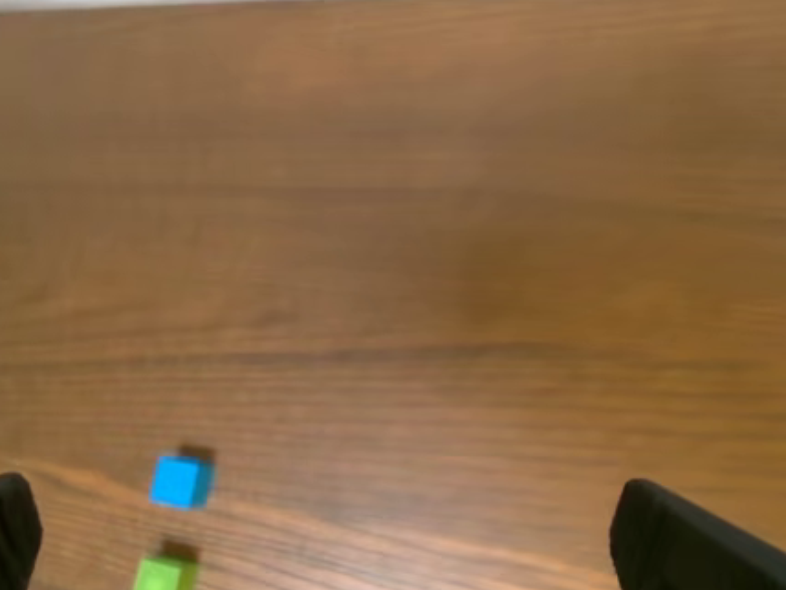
With y measured upward from the image's bottom edge, is the y of the blue cube at (x=184, y=473) less than the y of the green cube at (x=163, y=589)? -> No.
Which way should the blue cube at (x=184, y=473) slide to reach the farther side edge of the photo, left or right? -> Right.
To slide the blue cube at (x=184, y=473) away from the centre of the photo, which side of it should I push, left or right? -> Right.
